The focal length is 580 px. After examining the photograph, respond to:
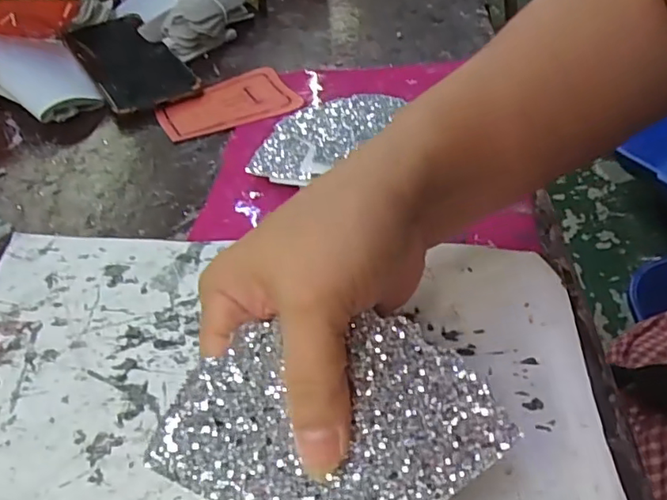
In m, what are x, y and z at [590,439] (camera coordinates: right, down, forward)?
(0.101, 0.075, 0.229)

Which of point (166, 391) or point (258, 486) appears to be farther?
point (166, 391)

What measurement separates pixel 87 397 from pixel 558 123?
0.794 ft

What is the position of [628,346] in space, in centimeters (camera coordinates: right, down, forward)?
(22.4, 7.3, 44.1)

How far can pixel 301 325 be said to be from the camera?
19.3cm

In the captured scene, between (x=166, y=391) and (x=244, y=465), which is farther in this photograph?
(x=166, y=391)

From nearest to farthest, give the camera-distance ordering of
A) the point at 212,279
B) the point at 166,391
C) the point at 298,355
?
1. the point at 298,355
2. the point at 212,279
3. the point at 166,391

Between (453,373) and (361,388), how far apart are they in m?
0.035

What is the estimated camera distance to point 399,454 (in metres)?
0.207

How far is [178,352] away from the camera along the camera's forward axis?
0.268 m

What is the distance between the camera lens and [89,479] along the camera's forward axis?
8.92 inches

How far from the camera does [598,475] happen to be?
0.715ft

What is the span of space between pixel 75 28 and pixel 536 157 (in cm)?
50.5

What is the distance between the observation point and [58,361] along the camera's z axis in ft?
0.878

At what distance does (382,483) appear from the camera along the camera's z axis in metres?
0.203

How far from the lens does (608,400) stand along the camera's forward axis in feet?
0.881

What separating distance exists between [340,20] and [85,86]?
0.258 meters

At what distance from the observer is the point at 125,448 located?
0.235 meters

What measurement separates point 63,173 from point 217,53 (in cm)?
20.6

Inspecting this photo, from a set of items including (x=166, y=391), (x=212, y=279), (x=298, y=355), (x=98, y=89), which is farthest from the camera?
(x=98, y=89)

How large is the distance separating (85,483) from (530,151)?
0.750 feet

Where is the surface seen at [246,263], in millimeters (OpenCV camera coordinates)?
(-32, 5, 212)
